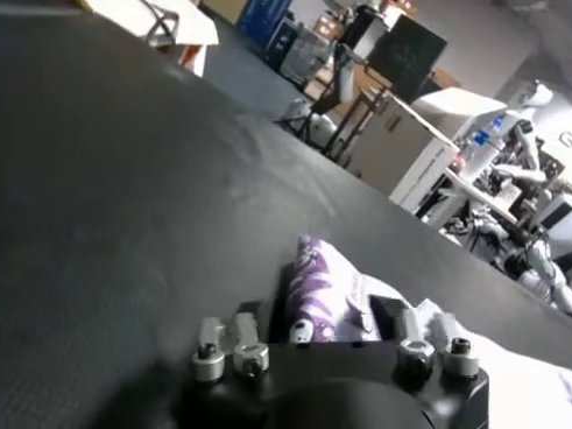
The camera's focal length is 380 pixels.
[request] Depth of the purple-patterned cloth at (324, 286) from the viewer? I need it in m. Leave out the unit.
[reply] 0.233
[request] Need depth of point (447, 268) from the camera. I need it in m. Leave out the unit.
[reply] 0.488
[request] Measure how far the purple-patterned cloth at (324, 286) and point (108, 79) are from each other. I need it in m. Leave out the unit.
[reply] 0.285
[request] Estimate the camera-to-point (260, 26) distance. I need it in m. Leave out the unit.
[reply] 6.645
